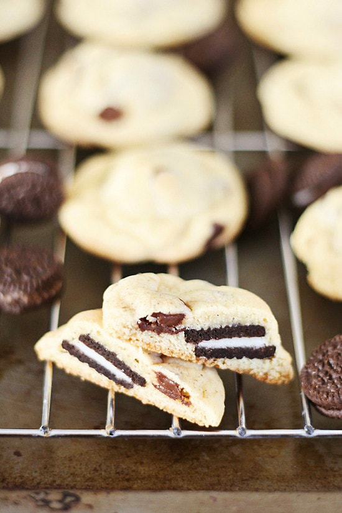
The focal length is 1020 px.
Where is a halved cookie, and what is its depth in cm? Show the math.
Location: (198, 323)
Opposite edges: (105, 295), (288, 353)
Size in pixels = sqrt((288 - 105)^2 + (353 - 295)^2) = 192 px
Real size ≈ 7.0 cm
Distance from the camera = focal length * real size / size in pixels = 1020 * 7.0 / 192 = 37.2 cm
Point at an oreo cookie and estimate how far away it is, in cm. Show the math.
Location: (266, 190)
Opposite edges: (252, 229), (278, 160)
Size in pixels = sqrt((278 - 252)^2 + (229 - 160)^2) = 74 px
Real size ≈ 3.4 cm
Distance from the camera = focal length * real size / size in pixels = 1020 * 3.4 / 74 = 46.9 cm
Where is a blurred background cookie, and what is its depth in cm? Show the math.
Location: (155, 204)
Opposite edges: (60, 212), (244, 195)
Size in pixels = sqrt((244 - 60)^2 + (212 - 195)^2) = 185 px
Real size ≈ 8.4 cm
Distance from the camera = focal length * real size / size in pixels = 1020 * 8.4 / 185 = 46.3 cm
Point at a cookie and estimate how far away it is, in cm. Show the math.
Location: (134, 369)
Opposite edges: (46, 334), (223, 406)
Size in pixels = sqrt((223 - 46)^2 + (406 - 334)^2) = 191 px
Real size ≈ 7.2 cm
Distance from the camera = focal length * real size / size in pixels = 1020 * 7.2 / 191 = 38.5 cm
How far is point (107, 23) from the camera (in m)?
0.573
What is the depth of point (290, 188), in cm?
48.1
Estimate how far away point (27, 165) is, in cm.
47.0
